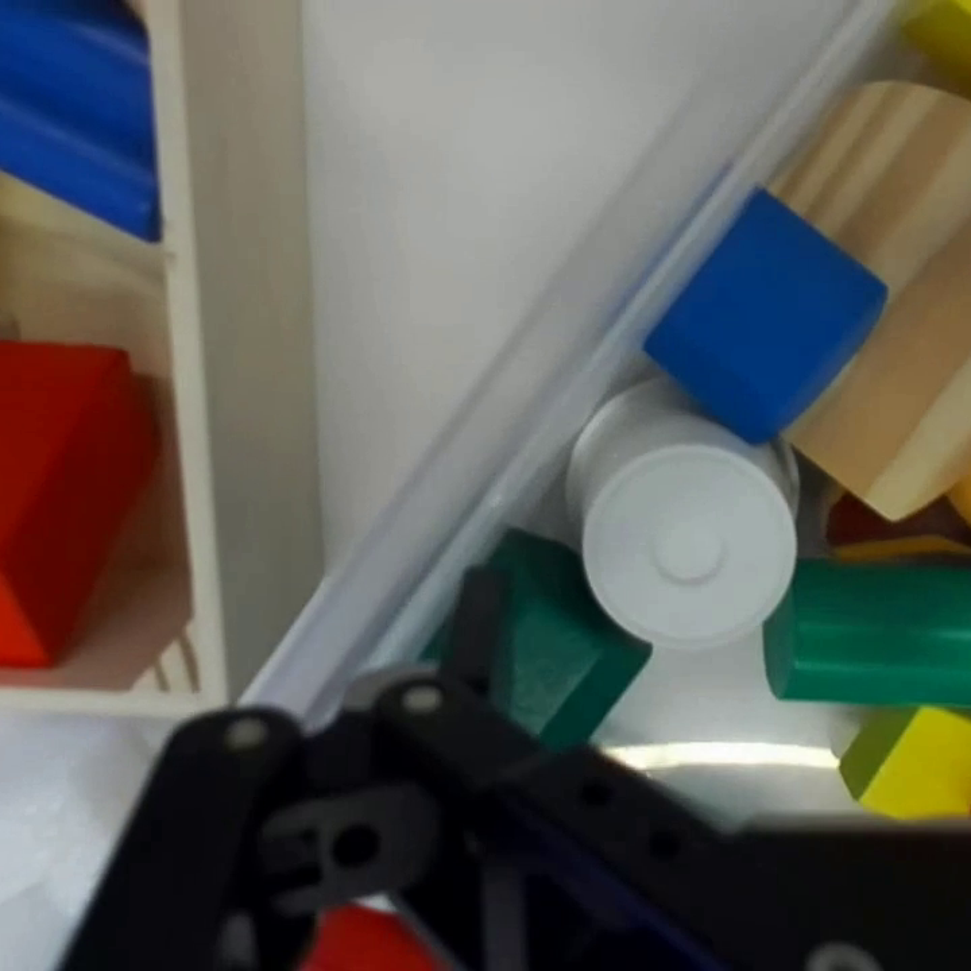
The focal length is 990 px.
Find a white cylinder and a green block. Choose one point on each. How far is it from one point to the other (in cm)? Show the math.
White cylinder: at (681, 496), depth ≈ 17.4 cm
Green block: at (890, 631), depth ≈ 19.8 cm
Offset across the image ≈ 5.2 cm
Depth offset = 19.8 - 17.4 = 2.4 cm
Total distance = sqrt(offset across the image^2 + depth offset^2) = sqrt(5.2^2 + 2.4^2) = 5.7 cm
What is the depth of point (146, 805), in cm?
9.6
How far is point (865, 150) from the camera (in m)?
0.173
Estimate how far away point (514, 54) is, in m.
0.201
